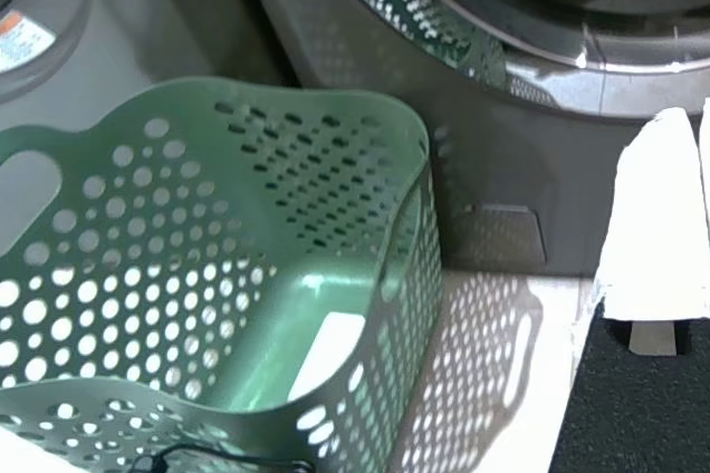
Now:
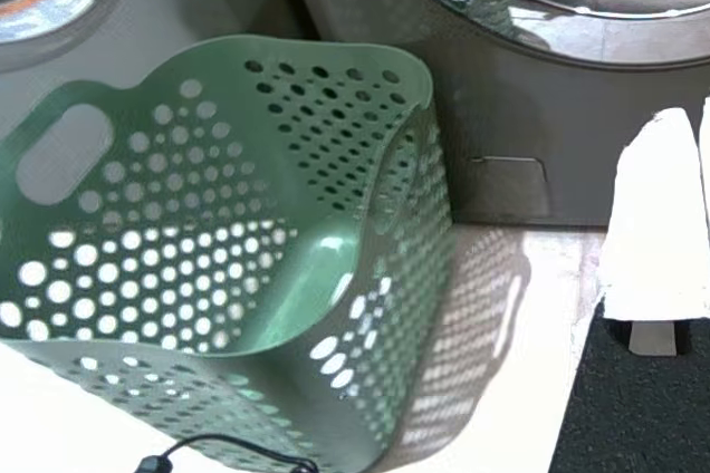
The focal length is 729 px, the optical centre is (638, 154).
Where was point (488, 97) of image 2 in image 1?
[477, 143]
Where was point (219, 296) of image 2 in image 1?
[190, 343]
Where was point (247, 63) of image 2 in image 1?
[216, 104]
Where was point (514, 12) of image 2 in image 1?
[504, 58]
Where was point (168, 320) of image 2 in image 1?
[132, 374]
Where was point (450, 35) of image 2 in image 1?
[436, 82]
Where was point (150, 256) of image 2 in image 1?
[109, 307]
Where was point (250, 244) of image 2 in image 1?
[224, 287]
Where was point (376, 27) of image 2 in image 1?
[356, 70]
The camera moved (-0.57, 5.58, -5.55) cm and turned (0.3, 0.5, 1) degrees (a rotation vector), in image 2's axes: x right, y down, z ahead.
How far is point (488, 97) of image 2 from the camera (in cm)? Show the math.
In image 1: (477, 143)
Lens distortion: small
Corrected for the turn = (477, 143) rotated by (-0.3, -0.5, -1) degrees = (470, 150)
Parallax in y = 150 − 97 = 53 px
Pixels from centre = 150 − 154 = -4 px
Depth = (focal length × move down − pixels from centre × move ahead) / parallax = (729 × 5.58 − (-4) × (-5.55)) / 53 = (4067.82 − 22.2) / 53 = 4045.62 / 53 = 76.3 cm
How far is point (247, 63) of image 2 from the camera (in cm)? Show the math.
In image 1: (216, 104)
Lens distortion: small
Corrected for the turn = (216, 104) rotated by (-0.3, -0.5, -1) degrees = (207, 115)
Parallax in y = 115 − 63 = 52 px
Pixels from centre = 115 − 154 = -39 px
Depth = (focal length × move down − pixels from centre × move ahead) / parallax = (729 × 5.58 − (-39) × (-5.55)) / 52 = (4067.82 − 216.45) / 52 = 3851.37 / 52 = 74.1 cm
